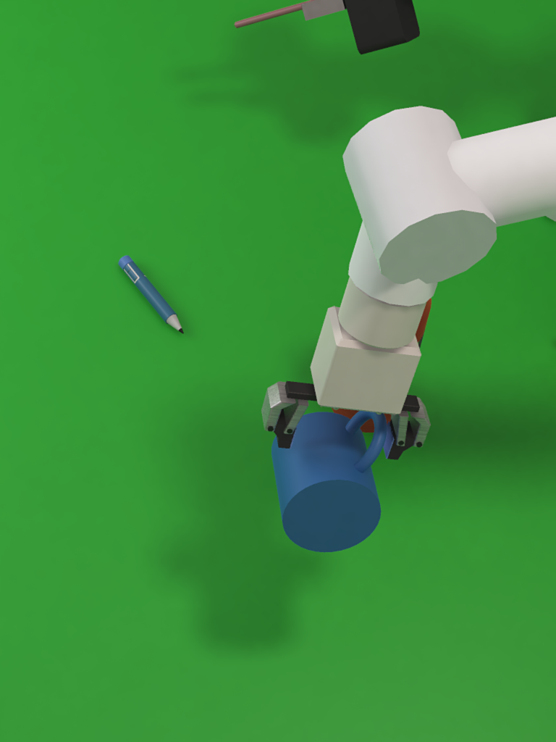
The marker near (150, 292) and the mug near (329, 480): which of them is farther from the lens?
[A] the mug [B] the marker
B
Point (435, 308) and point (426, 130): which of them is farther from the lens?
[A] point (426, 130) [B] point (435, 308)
B
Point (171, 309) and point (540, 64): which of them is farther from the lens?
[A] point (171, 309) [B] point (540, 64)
B
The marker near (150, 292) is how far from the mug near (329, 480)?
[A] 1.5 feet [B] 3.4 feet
A
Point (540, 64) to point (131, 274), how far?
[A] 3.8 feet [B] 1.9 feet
B
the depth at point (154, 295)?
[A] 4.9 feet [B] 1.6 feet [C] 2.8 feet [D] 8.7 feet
A
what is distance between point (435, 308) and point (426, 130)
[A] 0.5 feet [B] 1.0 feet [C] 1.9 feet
C
